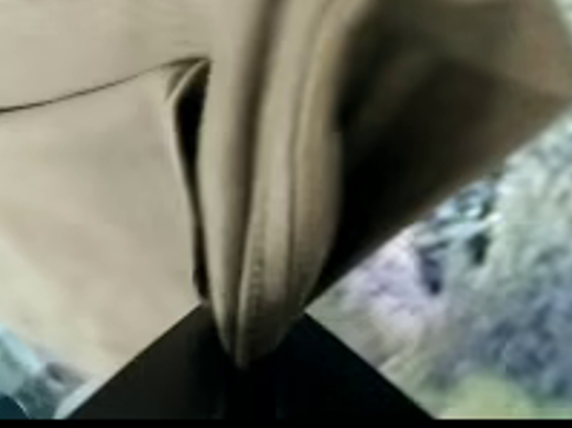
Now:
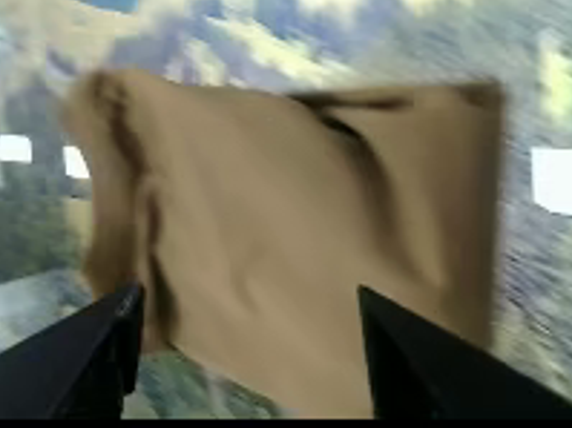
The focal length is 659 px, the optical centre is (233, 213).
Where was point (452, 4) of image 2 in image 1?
out of view
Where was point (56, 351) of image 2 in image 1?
on the gripper
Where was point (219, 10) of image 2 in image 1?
out of view
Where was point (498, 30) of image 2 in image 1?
out of view
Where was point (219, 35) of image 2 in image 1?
out of view
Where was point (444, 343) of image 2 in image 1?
on the gripper
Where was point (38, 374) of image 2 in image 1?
on the gripper
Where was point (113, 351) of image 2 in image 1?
on the gripper
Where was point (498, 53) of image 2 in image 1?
out of view
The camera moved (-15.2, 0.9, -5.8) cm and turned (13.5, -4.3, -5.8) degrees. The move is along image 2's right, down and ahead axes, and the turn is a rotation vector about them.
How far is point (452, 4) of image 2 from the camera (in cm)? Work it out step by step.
Match in image 1: out of view, so can't triangulate
Depth ≈ 29.2 cm
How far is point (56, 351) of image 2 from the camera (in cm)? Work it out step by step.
Match in image 1: it moves with the camera, so can't triangulate
Depth ≈ 12.1 cm
